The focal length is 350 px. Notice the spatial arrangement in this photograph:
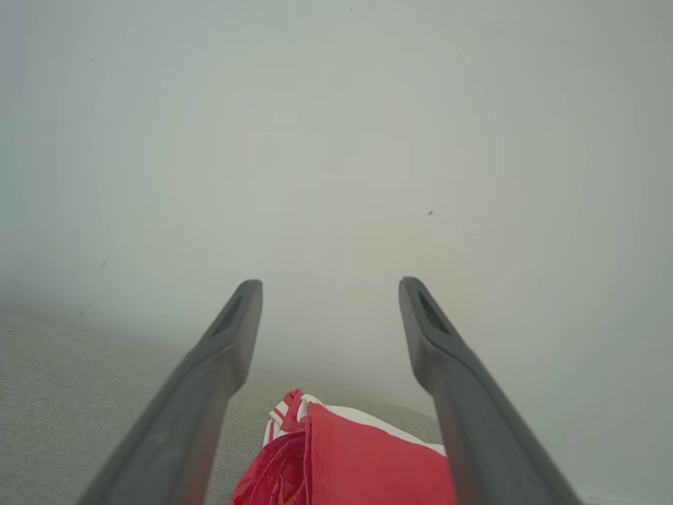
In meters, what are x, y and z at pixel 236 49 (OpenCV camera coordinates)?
(-0.105, -0.214, 0.380)

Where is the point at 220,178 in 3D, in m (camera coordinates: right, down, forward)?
(-0.139, -0.089, 0.426)

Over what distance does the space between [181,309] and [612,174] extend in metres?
0.573

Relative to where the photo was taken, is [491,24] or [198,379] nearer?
[198,379]

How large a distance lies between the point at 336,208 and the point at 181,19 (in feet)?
0.830

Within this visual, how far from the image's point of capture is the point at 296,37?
0.373 meters

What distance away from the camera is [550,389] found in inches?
20.53

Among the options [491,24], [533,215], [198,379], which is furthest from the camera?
[533,215]

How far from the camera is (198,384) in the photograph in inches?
2.74

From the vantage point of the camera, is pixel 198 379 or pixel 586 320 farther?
pixel 586 320

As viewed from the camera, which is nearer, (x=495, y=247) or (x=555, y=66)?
(x=555, y=66)

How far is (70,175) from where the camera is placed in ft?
1.396

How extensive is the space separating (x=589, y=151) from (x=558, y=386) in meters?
0.356

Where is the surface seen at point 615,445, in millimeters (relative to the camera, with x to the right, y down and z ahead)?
(482, 333, 547)

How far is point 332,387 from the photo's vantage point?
1.748ft

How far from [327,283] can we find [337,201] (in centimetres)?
11.2

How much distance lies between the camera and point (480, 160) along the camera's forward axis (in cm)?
40.6

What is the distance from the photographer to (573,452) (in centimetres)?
57.0

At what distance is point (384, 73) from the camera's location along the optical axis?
1.252ft

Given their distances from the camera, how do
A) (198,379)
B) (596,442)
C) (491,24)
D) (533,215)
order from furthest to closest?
(596,442) → (533,215) → (491,24) → (198,379)

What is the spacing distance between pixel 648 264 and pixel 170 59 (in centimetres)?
62.3

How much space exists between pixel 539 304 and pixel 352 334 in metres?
0.265

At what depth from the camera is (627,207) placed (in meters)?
0.404
